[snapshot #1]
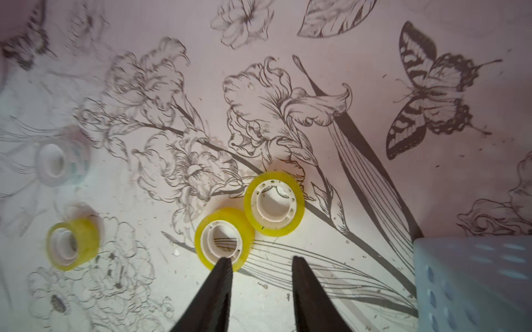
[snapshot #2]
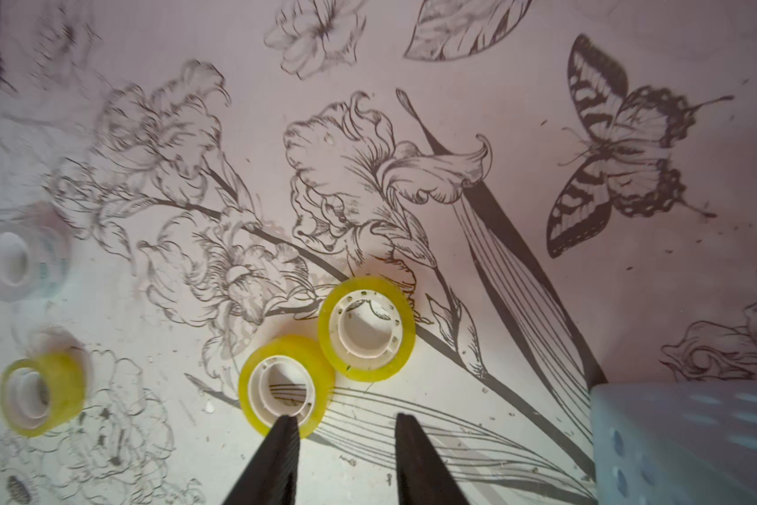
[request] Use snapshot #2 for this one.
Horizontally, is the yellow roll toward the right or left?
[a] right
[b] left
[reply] [b]
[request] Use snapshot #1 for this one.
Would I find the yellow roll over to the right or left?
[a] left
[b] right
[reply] [a]
